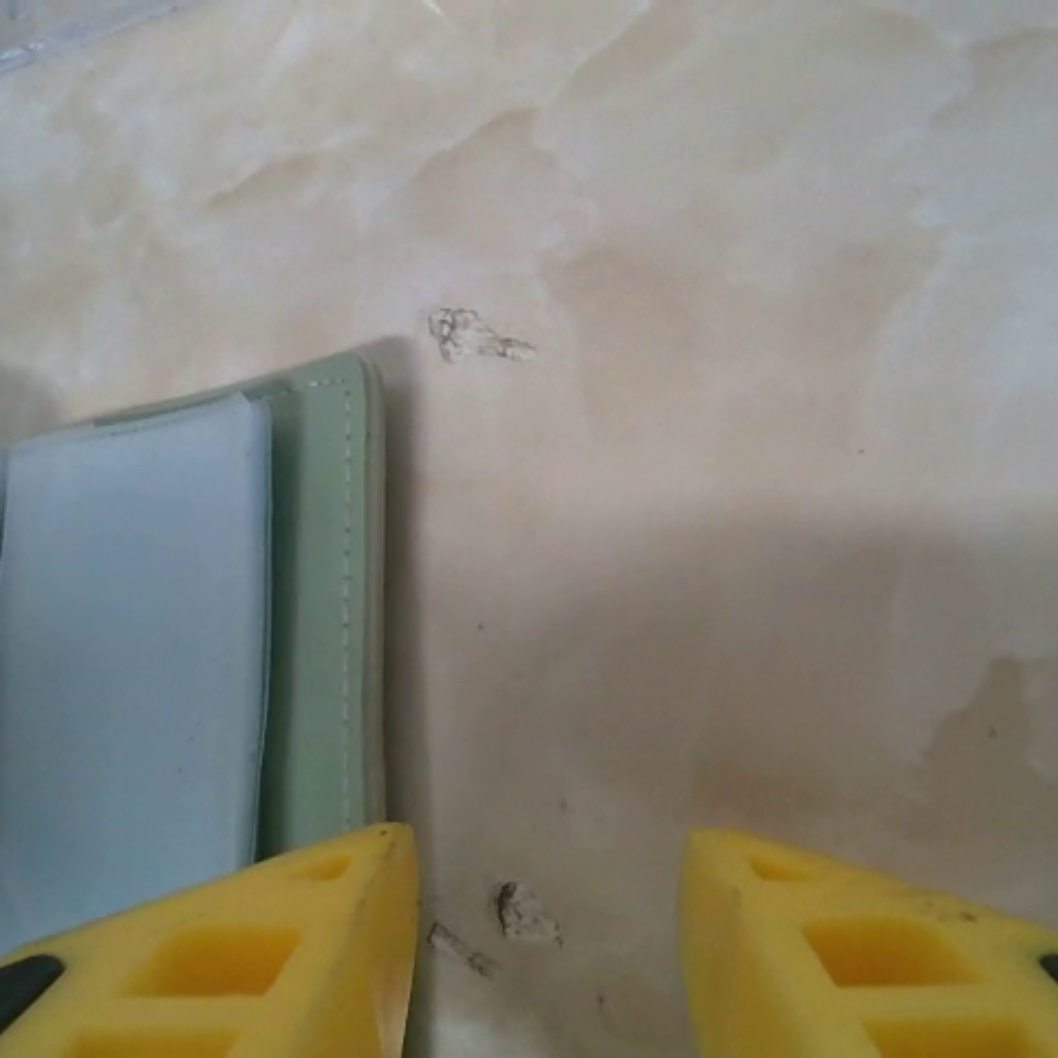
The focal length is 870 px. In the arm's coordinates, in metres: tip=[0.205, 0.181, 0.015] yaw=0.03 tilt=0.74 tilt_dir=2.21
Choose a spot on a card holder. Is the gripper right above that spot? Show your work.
Card holder: pixel (316, 620)
Spot straight below the gripper: (578, 853)
Offset right in the image ~ -0.034 m
Offset up in the image ~ 0.027 m
Image right, in the arm's axes = (cos(yaw), sin(yaw)) = (cos(0.03), sin(0.03)) = (1.000, 0.030)
Image up, in the arm's axes = (-sin(yaw), cos(yaw)) = (-0.030, 1.000)
Move = offset right * image right + offset up * image up = -0.034 * (1.000, 0.030) + 0.027 * (-0.030, 1.000) = (-0.035, 0.026) m
Goal = tip + move = (0.205, 0.181) + (-0.035, 0.026) = (0.170, 0.207) m
Length of the move = sqrt((-0.035)**2 + 0.026**2) = 0.044 m
Lined up (within 0.02 m)? 0.044 >= 0.02, so no
